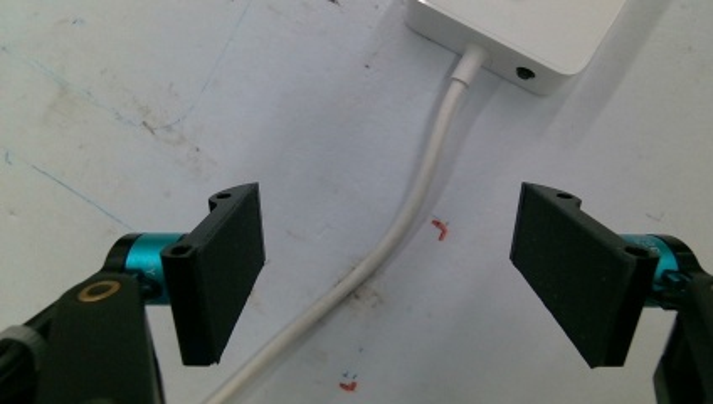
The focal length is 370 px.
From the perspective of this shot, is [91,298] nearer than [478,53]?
Yes

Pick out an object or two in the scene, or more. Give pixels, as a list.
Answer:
- cable (404, 221)

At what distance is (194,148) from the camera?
0.675 feet

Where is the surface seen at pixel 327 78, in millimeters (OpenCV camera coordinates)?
(-16, -67, 196)

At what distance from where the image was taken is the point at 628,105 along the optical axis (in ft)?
0.58

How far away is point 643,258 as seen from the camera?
2.68 inches

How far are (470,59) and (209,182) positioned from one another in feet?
0.49

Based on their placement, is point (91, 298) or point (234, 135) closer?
point (91, 298)

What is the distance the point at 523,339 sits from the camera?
18.3 centimetres

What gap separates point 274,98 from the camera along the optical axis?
0.20 m

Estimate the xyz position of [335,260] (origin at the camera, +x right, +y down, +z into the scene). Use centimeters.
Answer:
(-1.1, 3.1, 19.5)

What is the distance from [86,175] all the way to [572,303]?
25.0cm

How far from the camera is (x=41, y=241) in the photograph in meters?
0.22

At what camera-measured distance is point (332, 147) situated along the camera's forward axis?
0.643ft

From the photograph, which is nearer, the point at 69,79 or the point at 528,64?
the point at 528,64

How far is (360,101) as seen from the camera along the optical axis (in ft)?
0.64

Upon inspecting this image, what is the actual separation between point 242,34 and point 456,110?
0.12 meters

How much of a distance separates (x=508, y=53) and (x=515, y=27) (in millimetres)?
10
